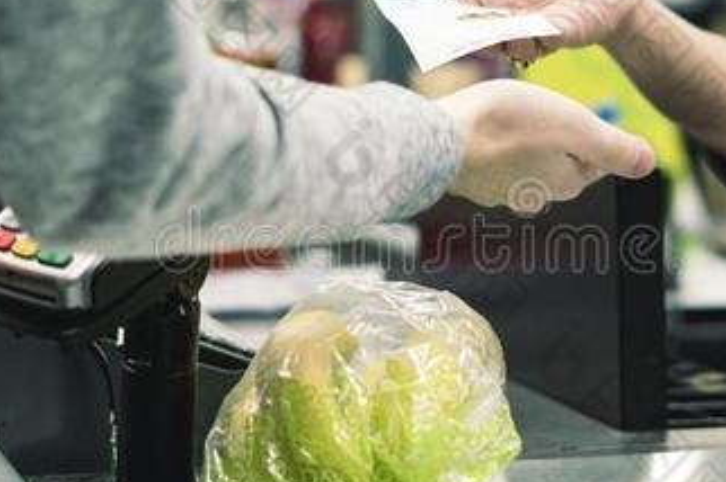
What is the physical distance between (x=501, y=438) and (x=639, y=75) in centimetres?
92

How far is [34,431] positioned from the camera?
136 cm

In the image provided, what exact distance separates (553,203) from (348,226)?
0.63 metres

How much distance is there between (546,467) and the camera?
137cm

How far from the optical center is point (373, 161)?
901 mm

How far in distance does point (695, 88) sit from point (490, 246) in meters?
0.41

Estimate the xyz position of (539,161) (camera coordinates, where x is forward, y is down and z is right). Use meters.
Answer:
(1.05, -0.05, 0.11)

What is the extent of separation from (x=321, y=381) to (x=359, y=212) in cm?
16

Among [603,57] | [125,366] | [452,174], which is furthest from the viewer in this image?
[603,57]

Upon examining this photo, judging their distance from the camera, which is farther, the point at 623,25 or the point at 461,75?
the point at 461,75

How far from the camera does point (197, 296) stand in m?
1.19

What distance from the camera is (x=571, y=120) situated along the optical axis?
1057 millimetres

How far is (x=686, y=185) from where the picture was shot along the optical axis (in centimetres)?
438

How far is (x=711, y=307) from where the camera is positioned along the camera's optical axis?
118 inches

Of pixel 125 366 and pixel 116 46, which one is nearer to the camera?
pixel 116 46

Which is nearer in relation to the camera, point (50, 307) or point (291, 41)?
point (50, 307)

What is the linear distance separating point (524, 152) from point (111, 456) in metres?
0.49

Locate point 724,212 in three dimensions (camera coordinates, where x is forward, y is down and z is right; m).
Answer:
(4.20, -0.07, 0.91)

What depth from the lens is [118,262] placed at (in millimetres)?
1111

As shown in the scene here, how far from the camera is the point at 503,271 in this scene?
1649 millimetres

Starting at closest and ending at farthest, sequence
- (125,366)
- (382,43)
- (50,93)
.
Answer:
(50,93), (125,366), (382,43)

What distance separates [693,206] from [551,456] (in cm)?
287

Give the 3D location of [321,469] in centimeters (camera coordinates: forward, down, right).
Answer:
(101, 14, -3)
